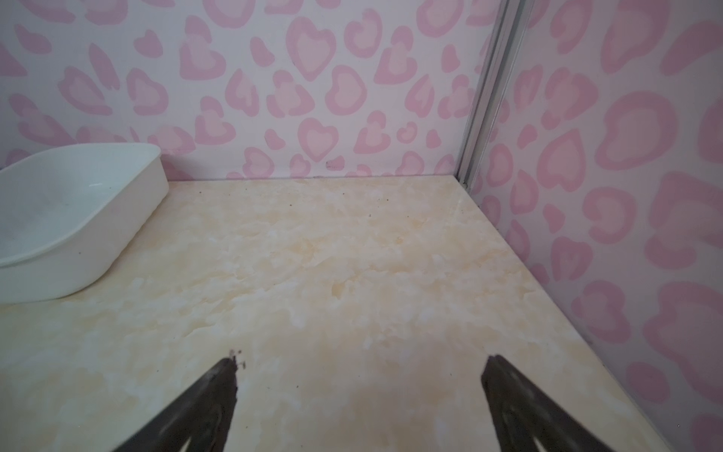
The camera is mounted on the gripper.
1. How far is the spot at pixel (x=653, y=129) from where the picture was taken? (Unit: centimetres) Digits only.
24.3
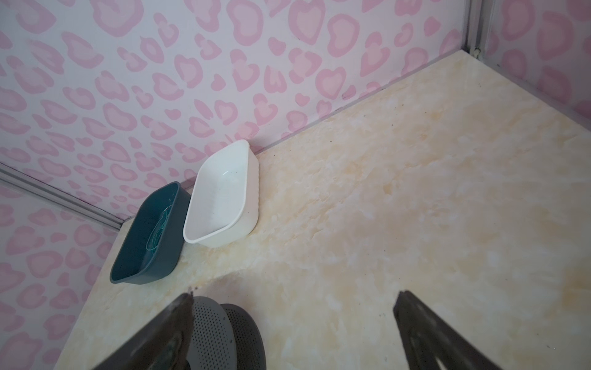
2. How far is the spool @ (x=220, y=333) from where the picture was taken? (Unit: centimetres) Digits only.
27.2
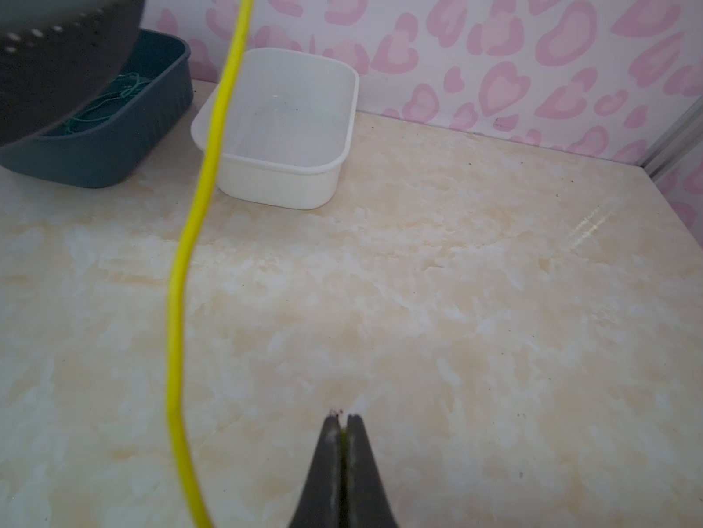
3. How far is the spot at pixel (x=523, y=294) from where the picture was taken? (Unit: centimetres) Digits only.
32.3
